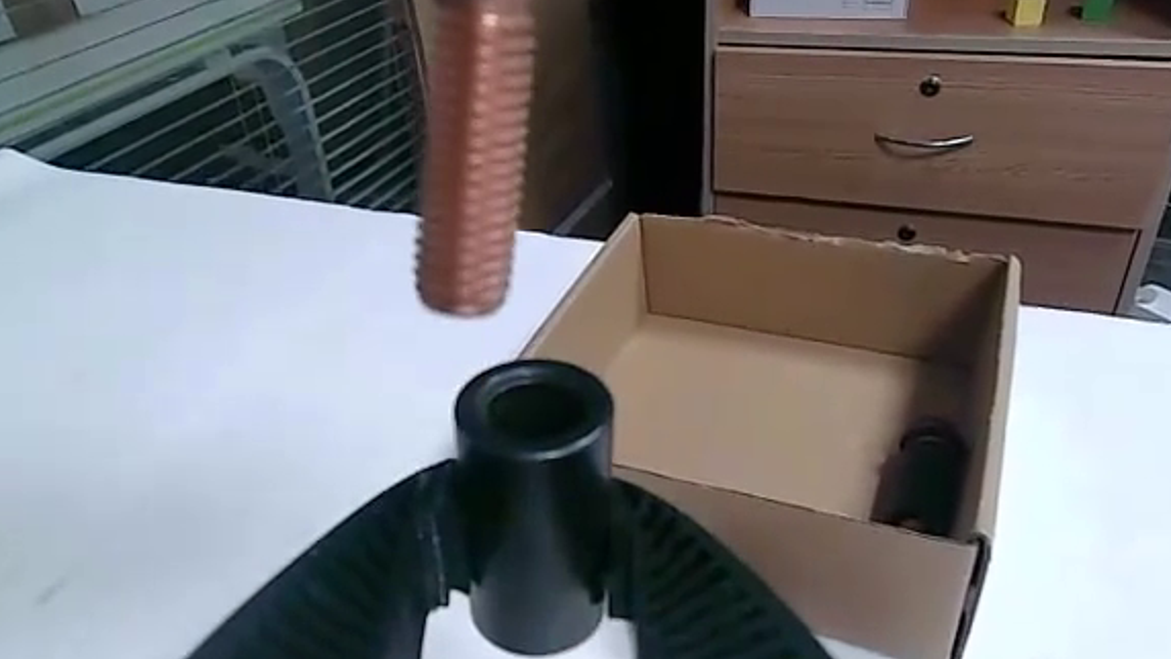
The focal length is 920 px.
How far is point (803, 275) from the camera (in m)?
0.38
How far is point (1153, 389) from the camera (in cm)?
35.8
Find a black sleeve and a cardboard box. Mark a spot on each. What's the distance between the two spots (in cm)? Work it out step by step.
Black sleeve: at (535, 504), depth: about 11.5 cm
Cardboard box: at (811, 414), depth: about 35.8 cm
Offset in the image plane: about 9.9 cm
Depth offset = 35.8 - 11.5 = 24.3 cm
Straight-line distance = sqrt(offset in the image plane^2 + depth offset^2) = sqrt(9.9^2 + 24.3^2) = 26.2 cm
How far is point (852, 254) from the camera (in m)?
0.37
